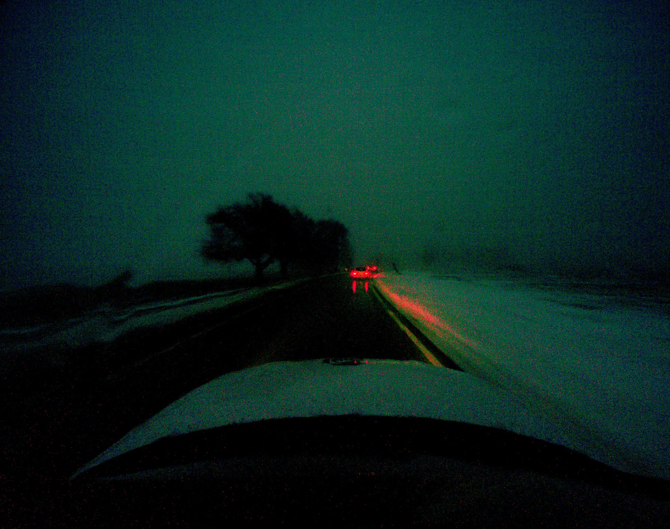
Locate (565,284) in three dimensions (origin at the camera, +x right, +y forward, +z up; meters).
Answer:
(15.75, 17.49, -1.45)

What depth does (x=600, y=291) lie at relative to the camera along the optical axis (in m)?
12.9

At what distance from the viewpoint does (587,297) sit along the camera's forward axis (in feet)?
36.8

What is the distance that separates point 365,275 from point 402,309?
56.7ft

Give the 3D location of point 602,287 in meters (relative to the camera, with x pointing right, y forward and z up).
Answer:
(15.41, 14.68, -1.41)

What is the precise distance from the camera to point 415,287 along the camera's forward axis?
1686cm

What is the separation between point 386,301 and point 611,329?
6359 mm

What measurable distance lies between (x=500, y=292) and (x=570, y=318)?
689 centimetres

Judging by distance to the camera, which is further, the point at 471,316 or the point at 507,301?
the point at 507,301

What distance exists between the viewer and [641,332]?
5.72 m

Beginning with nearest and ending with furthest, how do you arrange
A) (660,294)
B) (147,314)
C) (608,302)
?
(147,314) < (608,302) < (660,294)

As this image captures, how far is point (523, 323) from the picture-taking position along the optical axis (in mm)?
6656

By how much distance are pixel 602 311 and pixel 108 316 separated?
1632cm

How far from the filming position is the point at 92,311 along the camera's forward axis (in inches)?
423

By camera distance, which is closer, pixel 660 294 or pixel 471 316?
pixel 471 316

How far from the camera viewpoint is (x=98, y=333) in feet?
17.9

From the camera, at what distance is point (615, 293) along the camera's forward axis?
12.2 meters

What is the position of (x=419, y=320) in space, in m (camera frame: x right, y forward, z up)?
(2.16, 6.80, -1.55)

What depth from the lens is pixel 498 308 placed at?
8.61 m

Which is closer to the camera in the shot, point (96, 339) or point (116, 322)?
point (96, 339)

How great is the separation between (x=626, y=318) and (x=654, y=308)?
9.26 feet

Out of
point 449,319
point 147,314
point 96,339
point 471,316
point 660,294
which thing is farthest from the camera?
point 660,294

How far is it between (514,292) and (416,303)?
26.1ft
